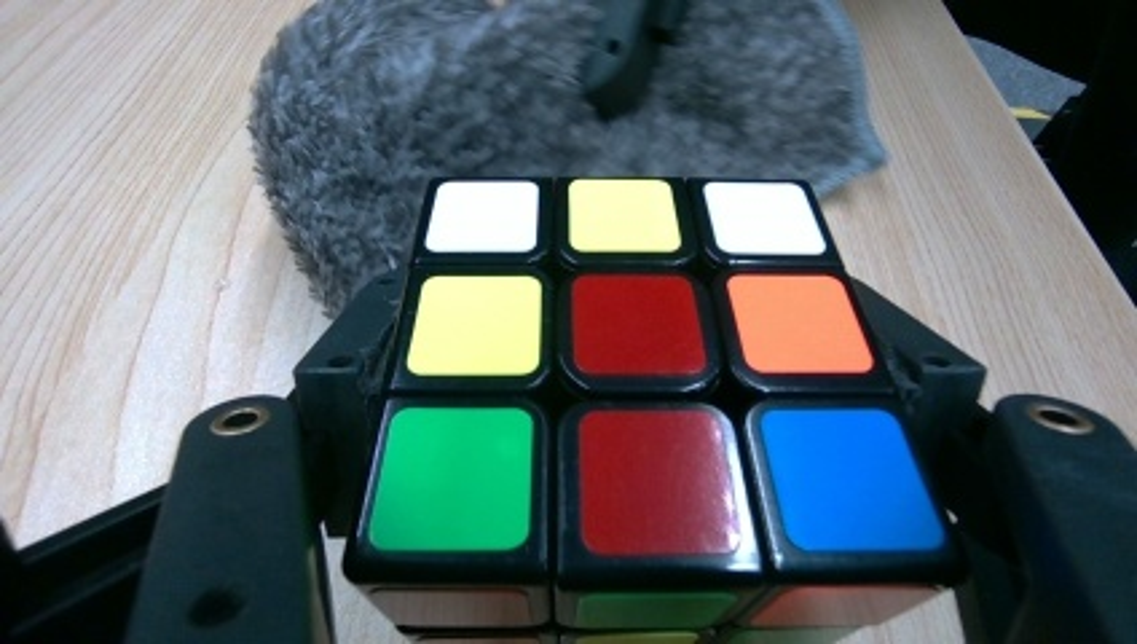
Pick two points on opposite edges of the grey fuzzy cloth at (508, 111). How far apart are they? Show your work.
Actual size ≈ 14.7 cm
Edges: (258, 173), (850, 28)
Size in pixels = sqrt((850 - 258)^2 + (173 - 28)^2) = 609 px
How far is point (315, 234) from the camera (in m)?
0.12
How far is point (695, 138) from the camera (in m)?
0.14
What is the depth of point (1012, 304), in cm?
14.9
